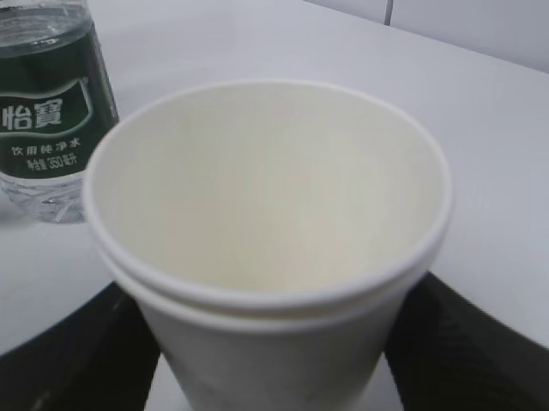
Operator: What depth does the camera see the bottle at (51,112) at? In cm, please.
Robot: 16.6 cm
Operator: Pixel (503,98) or pixel (149,47): which one is nearer the camera?
Robot: Pixel (503,98)
Operator: Please compute the straight-line distance between the bottle at (51,112) and pixel (315,28). In cm, please.
Robot: 31.2 cm
Operator: Please estimate how far pixel (69,22) lies from pixel (445,386). In cm, please.
Robot: 17.4 cm
Operator: Is it the case that pixel (524,130) lies farther from the camera than pixel (445,386)?
Robot: Yep
Operator: Work out which of pixel (69,22) and pixel (315,28) is closer to the camera.
Robot: Pixel (69,22)
Operator: Depth to pixel (478,60), please. In cm, please.
Robot: 34.9 cm
